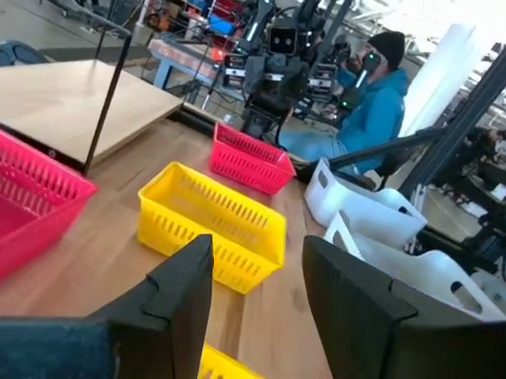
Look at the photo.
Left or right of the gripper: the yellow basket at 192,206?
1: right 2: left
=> 2
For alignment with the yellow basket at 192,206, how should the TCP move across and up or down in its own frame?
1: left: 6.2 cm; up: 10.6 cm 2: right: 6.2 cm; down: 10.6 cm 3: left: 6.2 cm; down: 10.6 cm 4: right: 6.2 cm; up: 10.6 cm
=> 3
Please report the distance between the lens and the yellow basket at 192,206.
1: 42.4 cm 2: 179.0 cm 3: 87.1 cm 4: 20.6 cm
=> 1
